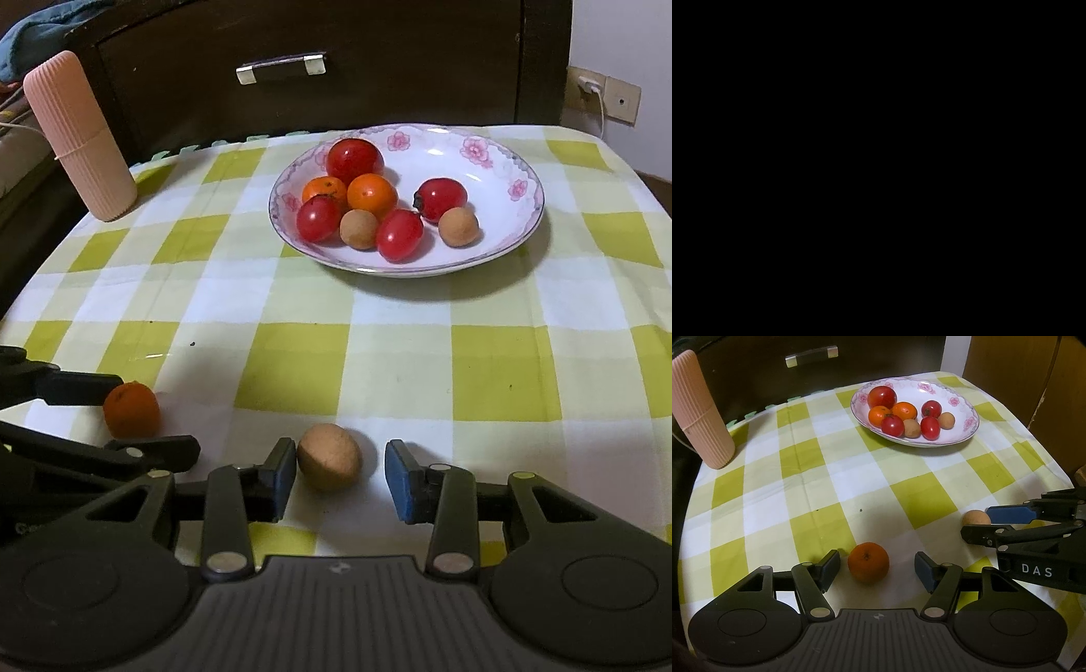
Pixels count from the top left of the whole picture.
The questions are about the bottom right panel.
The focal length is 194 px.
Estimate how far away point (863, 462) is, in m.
0.22
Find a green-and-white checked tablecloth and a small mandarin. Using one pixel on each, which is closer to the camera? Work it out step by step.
Green-and-white checked tablecloth: at (807, 457), depth ≈ 22.3 cm
Small mandarin: at (868, 562), depth ≈ 13.8 cm
Compare the depths: 13.8 < 22.3
Closer: small mandarin
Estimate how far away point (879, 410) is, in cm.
22.4
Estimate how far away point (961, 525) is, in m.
0.18
